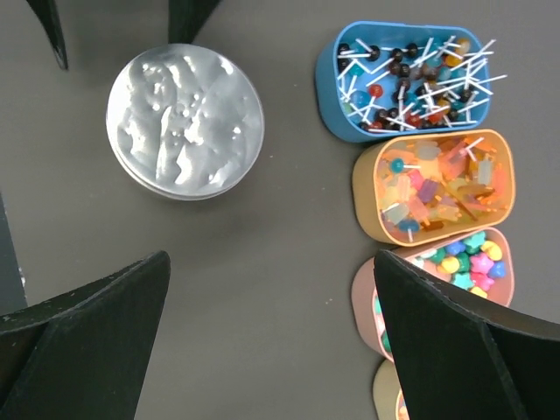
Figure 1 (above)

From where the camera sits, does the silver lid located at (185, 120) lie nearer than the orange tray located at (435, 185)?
yes
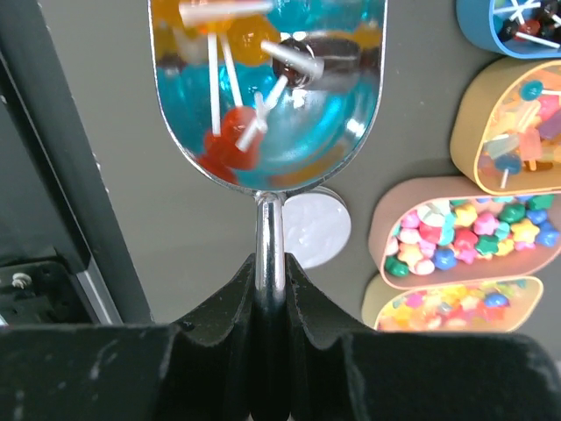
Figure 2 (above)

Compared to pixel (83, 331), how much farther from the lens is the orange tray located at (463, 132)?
roughly 9.1 inches
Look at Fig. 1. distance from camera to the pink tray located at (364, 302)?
roughly 12.6 inches
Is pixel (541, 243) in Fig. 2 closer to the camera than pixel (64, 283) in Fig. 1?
no
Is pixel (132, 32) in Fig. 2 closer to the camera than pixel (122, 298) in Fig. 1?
no
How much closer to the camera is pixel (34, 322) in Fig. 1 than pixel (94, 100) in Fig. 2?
6.2 inches
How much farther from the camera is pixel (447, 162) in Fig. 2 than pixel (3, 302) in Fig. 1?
2.4 inches
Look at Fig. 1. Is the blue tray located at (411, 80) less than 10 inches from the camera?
no
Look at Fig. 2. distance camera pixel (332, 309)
roughly 3.6 inches
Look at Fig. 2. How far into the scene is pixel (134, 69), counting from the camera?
roughly 8.8 inches
